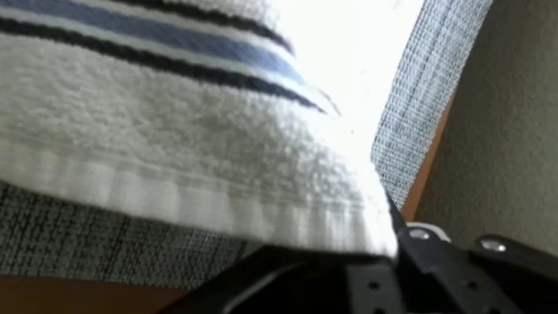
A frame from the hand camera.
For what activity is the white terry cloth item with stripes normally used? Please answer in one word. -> Drying
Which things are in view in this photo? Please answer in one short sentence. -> A striped white towel, a grey woven surface with a brown edge, a plain greyish area and part of a black gripper are in view.
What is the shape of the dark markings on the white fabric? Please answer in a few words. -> Long, narrow stripes
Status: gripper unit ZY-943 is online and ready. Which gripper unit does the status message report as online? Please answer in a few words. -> Unit ZY-943
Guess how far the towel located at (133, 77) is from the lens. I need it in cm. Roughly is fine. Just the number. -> 13
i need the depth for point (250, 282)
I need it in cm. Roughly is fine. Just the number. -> 11
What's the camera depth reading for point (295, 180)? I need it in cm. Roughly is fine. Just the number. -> 12
